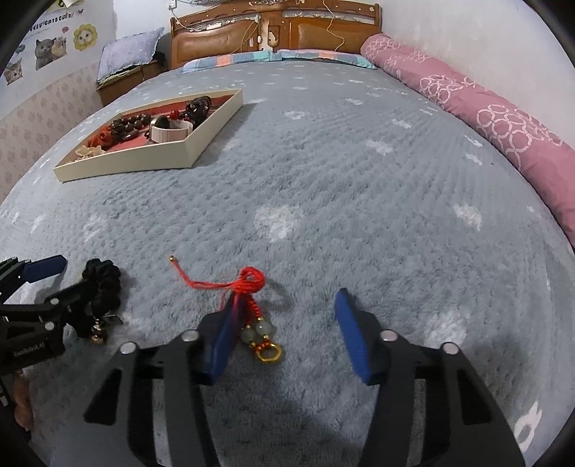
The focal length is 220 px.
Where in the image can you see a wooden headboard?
(272, 32)

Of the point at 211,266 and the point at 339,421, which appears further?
the point at 211,266

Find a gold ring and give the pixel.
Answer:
(260, 357)

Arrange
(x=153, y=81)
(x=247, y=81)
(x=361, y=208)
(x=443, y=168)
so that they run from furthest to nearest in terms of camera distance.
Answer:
(x=153, y=81)
(x=247, y=81)
(x=443, y=168)
(x=361, y=208)

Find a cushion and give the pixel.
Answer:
[125, 60]

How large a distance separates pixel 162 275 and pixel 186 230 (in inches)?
1.67

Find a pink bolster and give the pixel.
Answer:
(484, 119)

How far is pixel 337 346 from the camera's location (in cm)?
10.1

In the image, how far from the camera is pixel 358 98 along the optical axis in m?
0.411

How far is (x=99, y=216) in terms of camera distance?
177mm

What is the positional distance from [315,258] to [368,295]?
0.041 metres

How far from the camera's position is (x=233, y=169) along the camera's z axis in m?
0.214

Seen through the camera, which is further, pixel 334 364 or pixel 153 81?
pixel 153 81

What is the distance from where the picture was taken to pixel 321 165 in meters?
0.214

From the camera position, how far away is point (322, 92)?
43.4 centimetres

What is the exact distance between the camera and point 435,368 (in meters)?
0.057

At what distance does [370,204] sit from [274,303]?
0.370 ft

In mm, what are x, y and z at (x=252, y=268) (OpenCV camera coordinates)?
(-21, 19, 128)

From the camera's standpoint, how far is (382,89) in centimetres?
52.3

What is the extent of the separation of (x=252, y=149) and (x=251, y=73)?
73.6 centimetres

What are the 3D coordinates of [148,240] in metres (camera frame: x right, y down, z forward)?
(-0.114, 0.004, 0.155)
